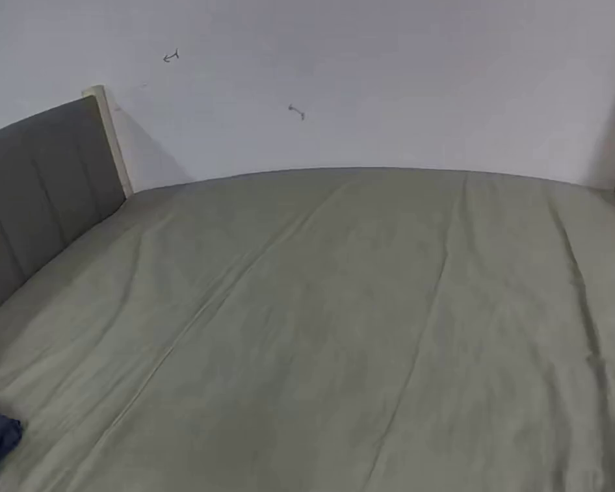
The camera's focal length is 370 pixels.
1. Report the depth value at the spot at pixel x=239, y=422.
0.305 m.
2. Report the depth value at the spot at pixel x=504, y=91.
0.836 m.
3. Report the depth value at the spot at pixel x=392, y=238.
0.594 m.
4. Report the depth value at the spot at pixel x=567, y=364.
0.317 m.
5. Report the depth value at the spot at pixel x=112, y=148.
1.057 m.
